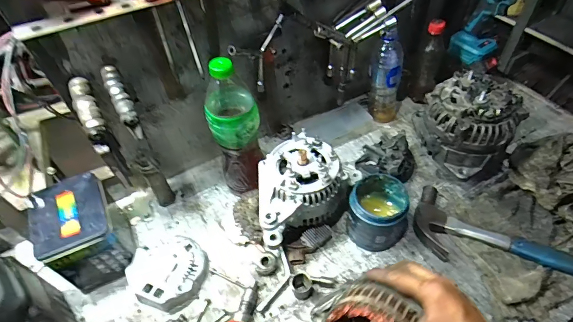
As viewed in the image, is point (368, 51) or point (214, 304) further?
point (368, 51)

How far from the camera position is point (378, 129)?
77.3 centimetres

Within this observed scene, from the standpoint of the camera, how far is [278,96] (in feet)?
2.373

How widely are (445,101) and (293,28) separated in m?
0.294

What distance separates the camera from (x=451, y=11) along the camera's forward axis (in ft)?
2.526

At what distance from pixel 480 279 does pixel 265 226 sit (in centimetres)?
35.3

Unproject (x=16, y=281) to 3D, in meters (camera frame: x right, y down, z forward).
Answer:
(-0.319, 0.143, 0.440)

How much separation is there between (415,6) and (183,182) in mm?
576

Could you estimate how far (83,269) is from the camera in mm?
588

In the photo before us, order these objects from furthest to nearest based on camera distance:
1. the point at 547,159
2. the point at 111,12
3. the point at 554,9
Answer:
the point at 554,9
the point at 547,159
the point at 111,12

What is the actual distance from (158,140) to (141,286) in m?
0.249

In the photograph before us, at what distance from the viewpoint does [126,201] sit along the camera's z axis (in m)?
0.684

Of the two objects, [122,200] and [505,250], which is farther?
[122,200]

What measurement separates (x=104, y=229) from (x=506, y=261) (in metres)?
0.615

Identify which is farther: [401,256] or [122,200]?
[122,200]

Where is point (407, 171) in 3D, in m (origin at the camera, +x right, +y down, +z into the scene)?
(0.240, 0.020, 0.677)

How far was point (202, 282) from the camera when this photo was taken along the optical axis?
1.833 feet

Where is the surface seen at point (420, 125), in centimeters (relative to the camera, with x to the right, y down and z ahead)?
(25.9, -6.8, 66.5)

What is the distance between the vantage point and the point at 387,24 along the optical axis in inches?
22.84

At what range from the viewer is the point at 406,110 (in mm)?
819

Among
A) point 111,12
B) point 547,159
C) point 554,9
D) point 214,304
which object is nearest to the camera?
point 111,12

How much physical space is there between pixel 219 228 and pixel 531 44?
1711mm

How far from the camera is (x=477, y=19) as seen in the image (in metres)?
0.733
